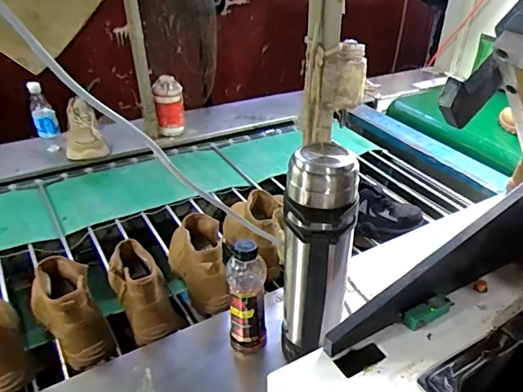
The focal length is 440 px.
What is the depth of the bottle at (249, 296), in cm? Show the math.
Edges: (245, 239), (247, 352)
True size across the view ≈ 20.1 cm
Size in pixels = √((247 − 245)² + (352 − 239)²) = 113 px
Depth = focal length × true size / size in pixels = 440 × 20.1 / 113 = 78.3 cm
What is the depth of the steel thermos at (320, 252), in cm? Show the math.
Edges: (321, 142), (318, 348)
True size across the view ≈ 32.7 cm
Size in pixels = √((321 − 318)² + (348 − 142)²) = 206 px
Depth = focal length × true size / size in pixels = 440 × 32.7 / 206 = 69.8 cm
